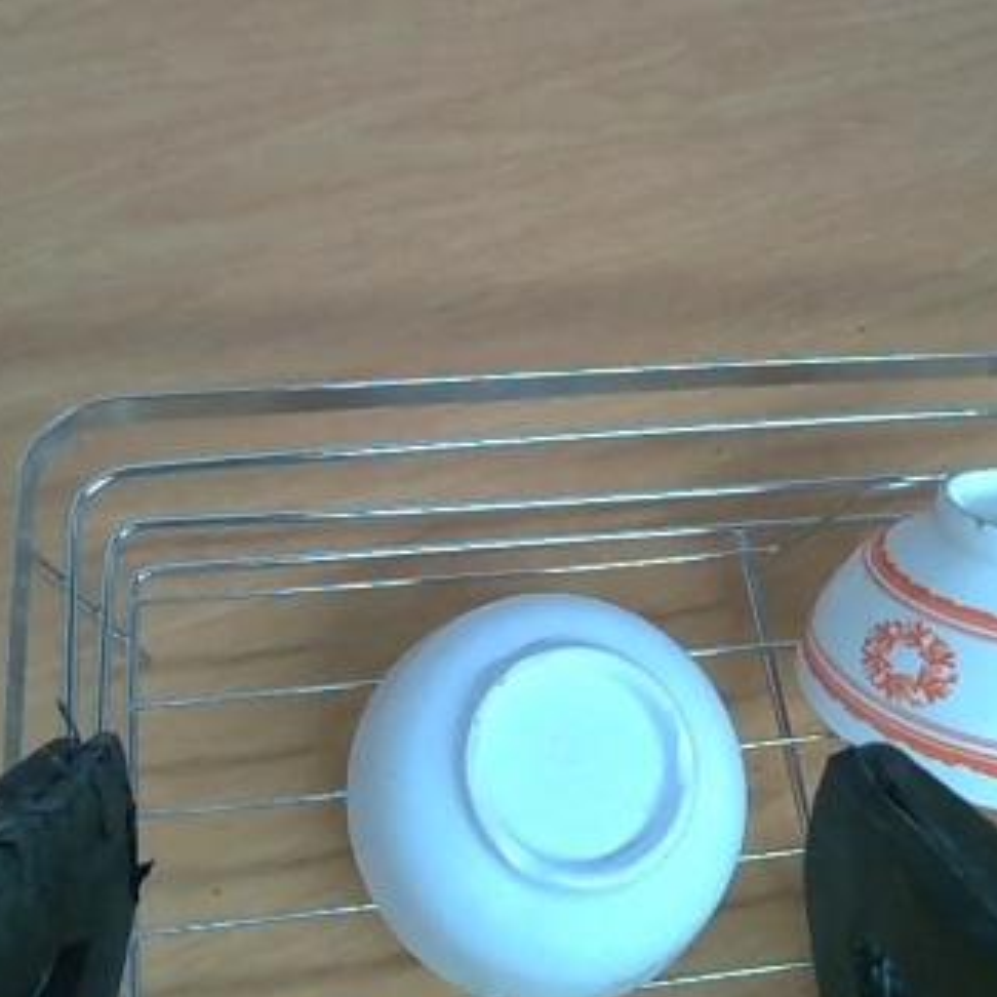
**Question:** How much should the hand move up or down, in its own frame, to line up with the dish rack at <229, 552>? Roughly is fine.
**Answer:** It's 15 centimetres down.

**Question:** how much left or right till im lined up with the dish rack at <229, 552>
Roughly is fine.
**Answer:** I'd say 8 centimetres left.

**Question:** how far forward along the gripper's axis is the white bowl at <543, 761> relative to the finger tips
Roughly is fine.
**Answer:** The white bowl at <543, 761>: 15 centimetres.

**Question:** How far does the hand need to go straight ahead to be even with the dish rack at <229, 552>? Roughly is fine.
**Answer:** It's 26 centimetres.

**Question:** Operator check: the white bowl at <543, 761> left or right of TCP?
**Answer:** I'm going with right.

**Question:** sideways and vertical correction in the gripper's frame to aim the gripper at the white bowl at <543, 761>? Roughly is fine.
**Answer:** Go 2 centimetres right and 14 centimetres down.

